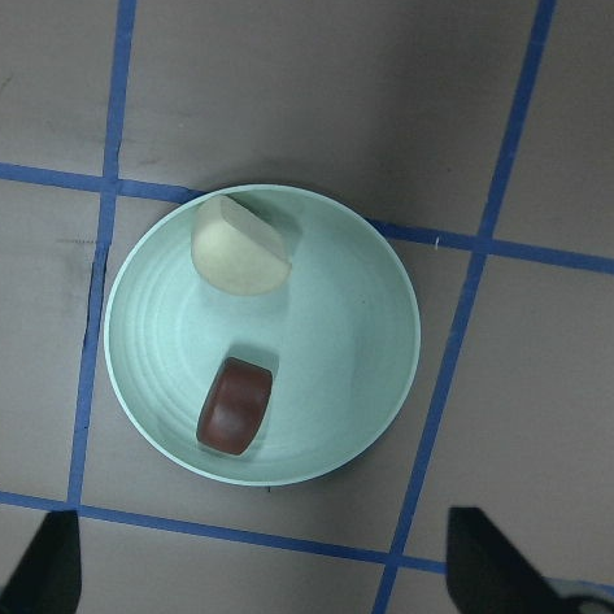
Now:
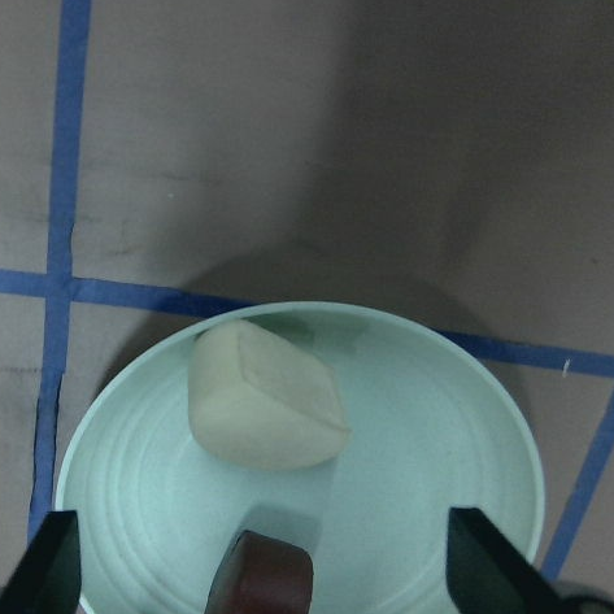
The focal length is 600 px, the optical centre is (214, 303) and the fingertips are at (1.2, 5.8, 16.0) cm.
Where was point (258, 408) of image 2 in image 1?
[233, 238]
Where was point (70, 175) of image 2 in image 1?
[119, 113]
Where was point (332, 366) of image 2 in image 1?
[283, 235]
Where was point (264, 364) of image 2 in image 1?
[237, 216]
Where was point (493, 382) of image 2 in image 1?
[382, 240]
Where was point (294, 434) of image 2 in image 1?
[255, 260]
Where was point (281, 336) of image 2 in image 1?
[249, 210]
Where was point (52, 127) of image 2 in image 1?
[109, 82]
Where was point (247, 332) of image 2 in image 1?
[227, 201]
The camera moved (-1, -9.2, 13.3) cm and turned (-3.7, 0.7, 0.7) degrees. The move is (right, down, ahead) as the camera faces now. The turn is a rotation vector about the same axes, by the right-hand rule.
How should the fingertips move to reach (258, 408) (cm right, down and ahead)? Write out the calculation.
Match in image 1: (233, 238)
Lens distortion: small
With the camera's turn undone = (233, 238) rotated by (3.7, -0.7, -0.7) degrees = (225, 198)
Disparity in y = 198 - 408 = -210 px
Pixels from centre = 198 - 303 = -105 px
Depth = (focal length * move down - pixels from centre * move ahead) / disparity = (600 * (-9.2) - (-105) * 13.3) / (-210) = (-5520 - (-1396.5)) / (-210) = -4123.5 / (-210) = 19.6 cm
Right of the camera = (x - centre x) * depth / focal length = (258 - 214) * 19.6 / 600 = 1.4 cm
Down from the camera = (y - centre y) * depth / focal length = (408 - 303) * 19.6 / 600 = 3.4 cm
From the fingertips = (right, down, depth) - fingertips = (1.4, 3.4, 19.6) - (1.2, 5.8, 16.0) = (0.2, -2.4, 3.6) cm
Between the fingers? no
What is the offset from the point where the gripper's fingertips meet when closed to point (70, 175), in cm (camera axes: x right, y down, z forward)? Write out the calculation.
Match in image 1: (119, 113)
Lens distortion: small
With the camera's turn undone = (119, 113) rotated by (3.7, -0.7, -0.7) degrees = (107, 70)
Disparity in y = 70 - 175 = -105 px
Pixels from centre = 70 - 303 = -233 px
Depth = (focal length * move down - pixels from centre * move ahead) / disparity = (600 * (-9.2) - (-233) * 13.3) / (-105) = (-5520 - (-3098.9)) / (-105) = -2421.1 / (-105) = 23.1 cm
Right of the camera = (x - centre x) * depth / focal length = (70 - 214) * 23.1 / 600 = -5.5 cm
Down from the camera = (y - centre y) * depth / focal length = (175 - 303) * 23.1 / 600 = -4.9 cm
From the fingertips = (right, down, depth) - fingertips = (-5.5, -4.9, 23.1) - (1.2, 5.8, 16.0) = (-6.7, -10.7, 7.1) cm
Between the fingers? no
